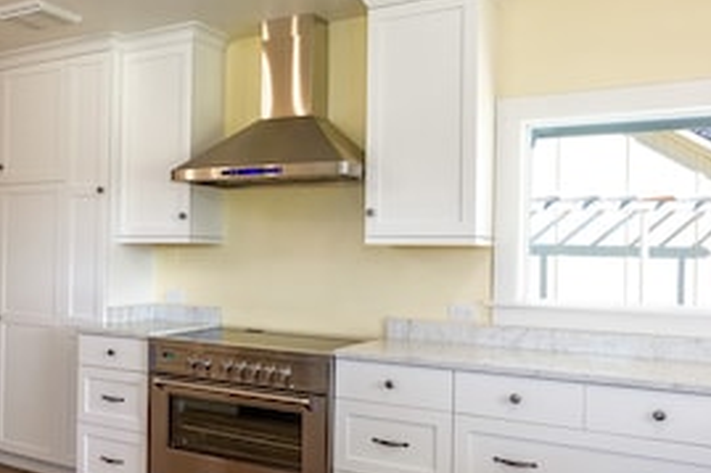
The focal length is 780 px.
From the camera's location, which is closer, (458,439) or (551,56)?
(458,439)

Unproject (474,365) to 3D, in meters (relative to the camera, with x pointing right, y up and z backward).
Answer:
(0.40, -0.47, -3.00)

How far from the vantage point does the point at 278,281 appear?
404 centimetres

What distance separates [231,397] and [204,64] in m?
1.74

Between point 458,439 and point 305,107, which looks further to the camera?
point 305,107

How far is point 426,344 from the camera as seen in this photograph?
3560mm

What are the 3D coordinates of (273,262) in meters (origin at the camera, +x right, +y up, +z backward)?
(-0.44, -0.14, -4.05)

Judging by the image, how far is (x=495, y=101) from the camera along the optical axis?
11.8ft

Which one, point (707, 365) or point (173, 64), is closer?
point (707, 365)

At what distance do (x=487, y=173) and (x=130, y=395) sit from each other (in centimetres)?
189

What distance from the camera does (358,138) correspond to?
3.93 metres

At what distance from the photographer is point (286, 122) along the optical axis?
3714 millimetres

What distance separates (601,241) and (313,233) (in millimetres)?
1259

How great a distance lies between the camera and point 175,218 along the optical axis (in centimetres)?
390

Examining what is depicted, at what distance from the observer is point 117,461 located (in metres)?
3.62

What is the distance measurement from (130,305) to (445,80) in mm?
1993

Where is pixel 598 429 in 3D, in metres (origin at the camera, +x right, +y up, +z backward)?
(0.76, -0.64, -2.84)

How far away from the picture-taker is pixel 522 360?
317cm

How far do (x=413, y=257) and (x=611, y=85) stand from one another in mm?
1049

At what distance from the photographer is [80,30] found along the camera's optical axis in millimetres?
3860

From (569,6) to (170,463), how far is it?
259 cm
